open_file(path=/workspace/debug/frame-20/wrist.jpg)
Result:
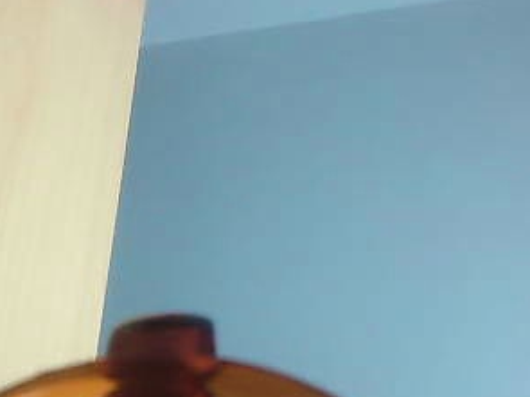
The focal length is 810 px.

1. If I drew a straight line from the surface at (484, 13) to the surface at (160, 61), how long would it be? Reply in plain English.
About 0.95 meters apart.
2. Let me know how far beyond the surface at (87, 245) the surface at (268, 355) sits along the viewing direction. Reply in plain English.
About 1.15 meters.
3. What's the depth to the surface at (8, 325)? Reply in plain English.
0.56 meters.
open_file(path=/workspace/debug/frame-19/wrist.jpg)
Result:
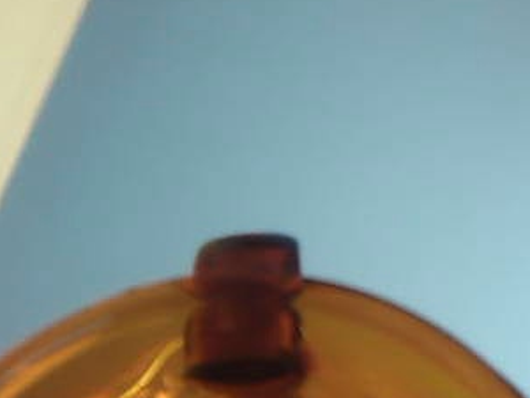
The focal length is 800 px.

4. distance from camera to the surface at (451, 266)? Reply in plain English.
Close to 1.86 meters.
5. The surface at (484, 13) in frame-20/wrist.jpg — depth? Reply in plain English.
Around 2.36 meters.
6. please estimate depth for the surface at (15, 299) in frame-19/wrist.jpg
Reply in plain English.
Close to 1.79 meters.
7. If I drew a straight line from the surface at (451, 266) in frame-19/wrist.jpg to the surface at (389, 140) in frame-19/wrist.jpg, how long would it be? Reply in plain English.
Roughly 0.36 meters in a straight line.
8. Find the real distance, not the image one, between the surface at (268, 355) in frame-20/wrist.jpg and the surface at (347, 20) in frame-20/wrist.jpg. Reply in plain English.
Close to 1.08 meters.
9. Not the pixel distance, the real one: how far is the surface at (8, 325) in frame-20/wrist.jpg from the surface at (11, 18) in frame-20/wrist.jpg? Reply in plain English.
approx 0.23 meters
